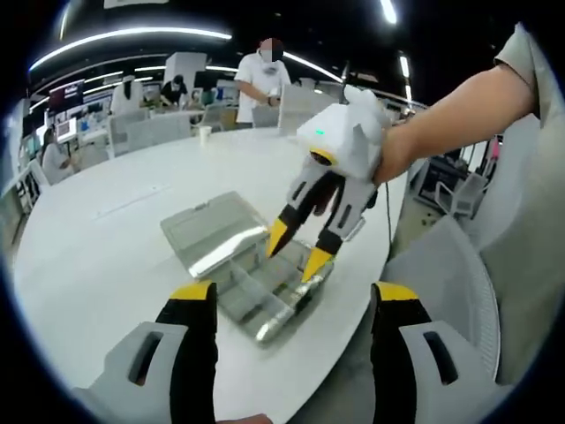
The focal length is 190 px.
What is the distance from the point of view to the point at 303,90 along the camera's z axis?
3.784ft

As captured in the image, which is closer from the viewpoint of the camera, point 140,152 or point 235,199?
point 235,199

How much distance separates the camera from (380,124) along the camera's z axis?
124 mm

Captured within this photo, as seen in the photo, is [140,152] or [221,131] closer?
[140,152]

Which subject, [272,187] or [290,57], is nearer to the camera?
[272,187]

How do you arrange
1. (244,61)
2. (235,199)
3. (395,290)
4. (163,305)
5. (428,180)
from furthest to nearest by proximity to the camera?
(428,180) → (244,61) → (235,199) → (163,305) → (395,290)

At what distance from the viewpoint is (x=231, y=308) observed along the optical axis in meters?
0.224

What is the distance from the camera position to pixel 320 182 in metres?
0.206

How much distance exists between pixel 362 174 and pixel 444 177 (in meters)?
2.964

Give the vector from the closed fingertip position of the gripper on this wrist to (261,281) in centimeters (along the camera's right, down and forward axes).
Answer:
(-4.2, 6.9, 15.1)

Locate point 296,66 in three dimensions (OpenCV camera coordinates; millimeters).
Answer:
(170, -3722, 4037)

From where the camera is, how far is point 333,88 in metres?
4.635

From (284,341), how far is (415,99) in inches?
240.33

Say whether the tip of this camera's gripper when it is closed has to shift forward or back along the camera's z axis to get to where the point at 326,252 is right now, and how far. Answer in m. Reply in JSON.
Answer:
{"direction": "forward", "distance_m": 0.066}

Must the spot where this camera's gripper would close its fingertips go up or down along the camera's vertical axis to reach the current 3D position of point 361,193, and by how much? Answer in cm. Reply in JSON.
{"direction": "up", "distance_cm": 6.2}

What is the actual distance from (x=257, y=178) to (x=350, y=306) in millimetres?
463

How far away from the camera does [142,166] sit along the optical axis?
1.942 ft

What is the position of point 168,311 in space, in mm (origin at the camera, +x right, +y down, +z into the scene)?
(-56, 49, 62)

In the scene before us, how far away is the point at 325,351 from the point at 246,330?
10.7 centimetres

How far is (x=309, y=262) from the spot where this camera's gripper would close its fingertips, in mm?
77

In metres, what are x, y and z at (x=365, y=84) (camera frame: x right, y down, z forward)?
(2.105, -3.382, 4.143)

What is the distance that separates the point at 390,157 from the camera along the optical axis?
0.185m

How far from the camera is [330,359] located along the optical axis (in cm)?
17.7

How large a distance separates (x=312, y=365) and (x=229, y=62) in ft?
18.295

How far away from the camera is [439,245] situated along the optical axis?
22.2 cm

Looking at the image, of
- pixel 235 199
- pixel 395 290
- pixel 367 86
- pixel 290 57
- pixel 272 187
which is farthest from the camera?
pixel 367 86

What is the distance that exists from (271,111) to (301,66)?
3903 mm
